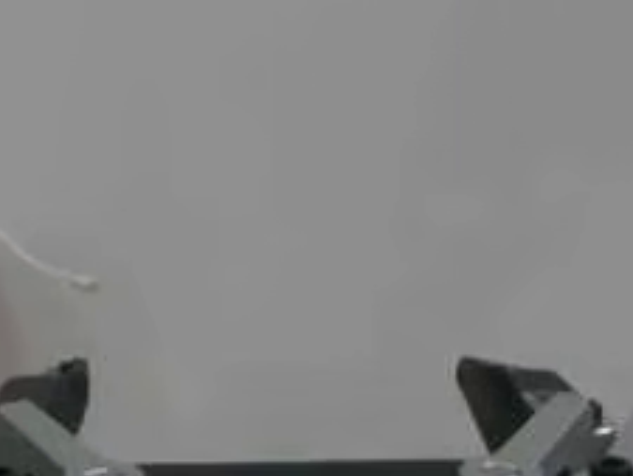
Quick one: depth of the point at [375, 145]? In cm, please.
65.7 centimeters.

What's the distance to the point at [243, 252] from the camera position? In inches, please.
26.4 inches.

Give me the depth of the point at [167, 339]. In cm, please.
68.1 centimeters.

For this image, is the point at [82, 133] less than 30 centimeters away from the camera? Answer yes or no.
No.

